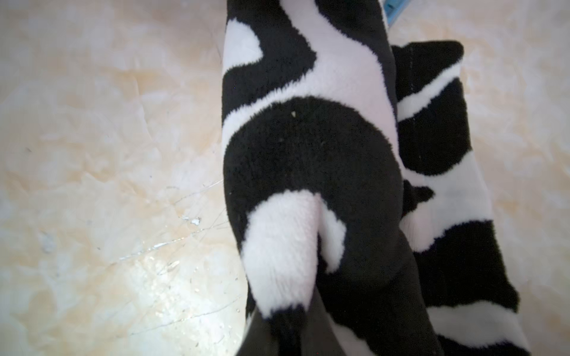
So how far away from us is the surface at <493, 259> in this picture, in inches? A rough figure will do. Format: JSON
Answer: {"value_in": 6}
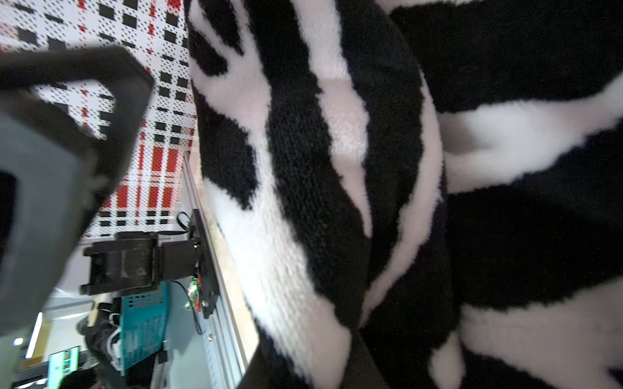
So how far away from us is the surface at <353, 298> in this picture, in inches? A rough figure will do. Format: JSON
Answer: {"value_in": 3}
